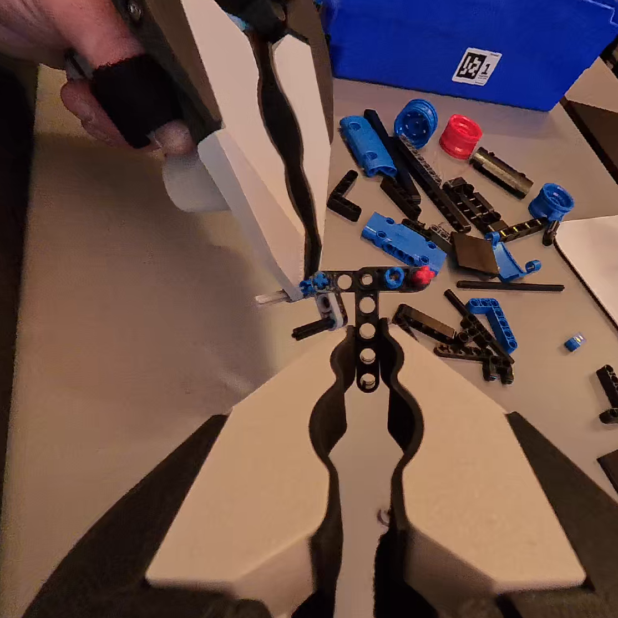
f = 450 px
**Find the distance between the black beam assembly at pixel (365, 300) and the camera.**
14.3 centimeters from the camera.

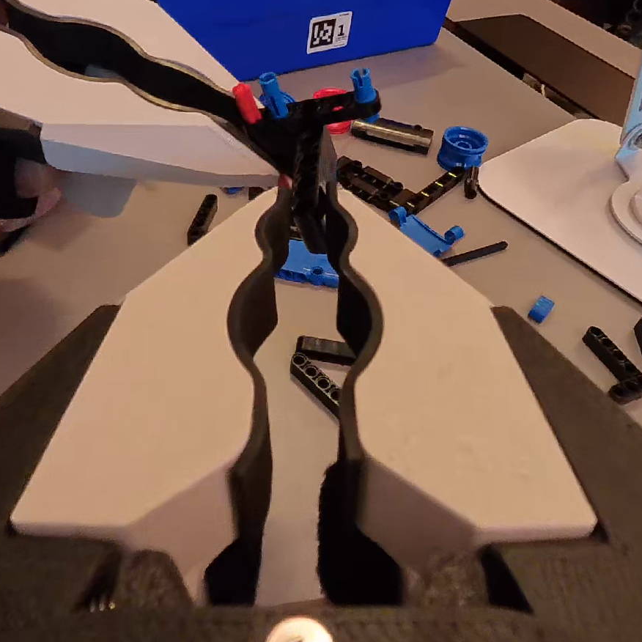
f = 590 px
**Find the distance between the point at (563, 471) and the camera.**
7.3 centimeters from the camera.

